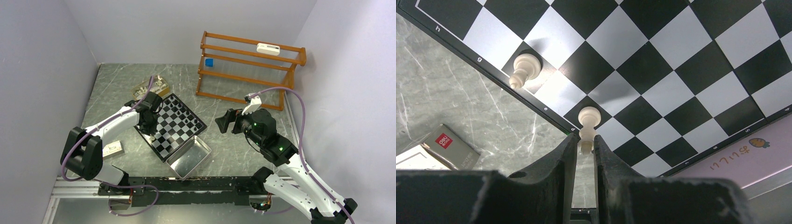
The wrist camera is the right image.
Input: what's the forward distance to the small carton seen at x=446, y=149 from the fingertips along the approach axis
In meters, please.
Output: 0.018 m.
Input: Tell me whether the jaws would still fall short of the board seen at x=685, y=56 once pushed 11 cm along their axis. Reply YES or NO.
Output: NO.
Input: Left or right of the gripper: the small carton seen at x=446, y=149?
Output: Left.
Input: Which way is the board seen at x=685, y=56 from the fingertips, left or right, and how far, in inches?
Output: Right: 2.9 in.
